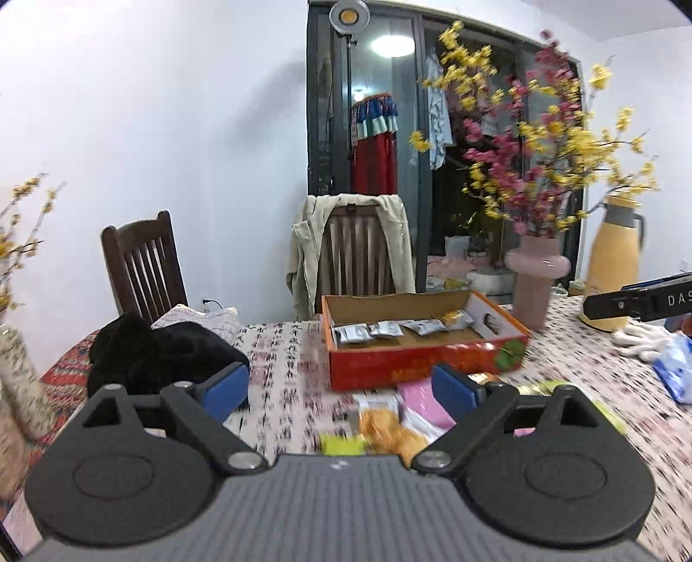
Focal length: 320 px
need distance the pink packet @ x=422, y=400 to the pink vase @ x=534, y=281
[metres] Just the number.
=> 0.390
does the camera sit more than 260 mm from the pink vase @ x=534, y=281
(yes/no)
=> Yes.
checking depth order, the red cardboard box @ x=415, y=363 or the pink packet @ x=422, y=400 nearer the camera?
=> pink packet
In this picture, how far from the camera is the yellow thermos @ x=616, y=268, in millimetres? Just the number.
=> 515
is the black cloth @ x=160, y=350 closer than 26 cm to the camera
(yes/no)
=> No.
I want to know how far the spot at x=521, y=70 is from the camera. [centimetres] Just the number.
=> 176.2
